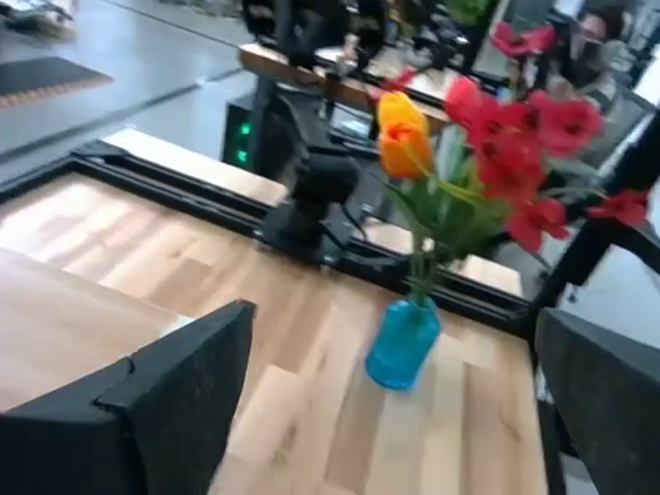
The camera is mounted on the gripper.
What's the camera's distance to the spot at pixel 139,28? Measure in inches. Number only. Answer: 179.3
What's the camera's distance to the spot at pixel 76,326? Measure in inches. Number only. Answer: 11.3
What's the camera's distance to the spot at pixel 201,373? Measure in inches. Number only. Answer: 3.2
